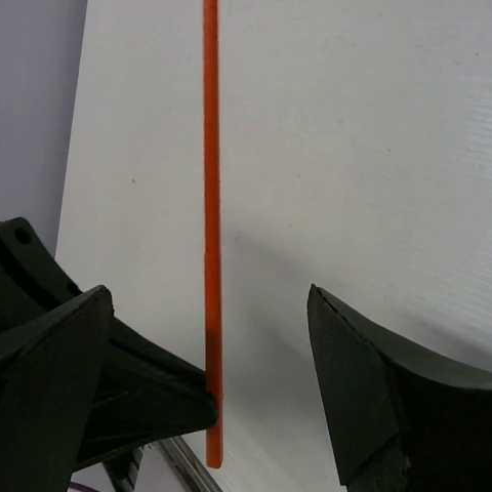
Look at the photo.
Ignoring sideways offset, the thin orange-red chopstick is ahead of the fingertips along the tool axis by 0.05 m.
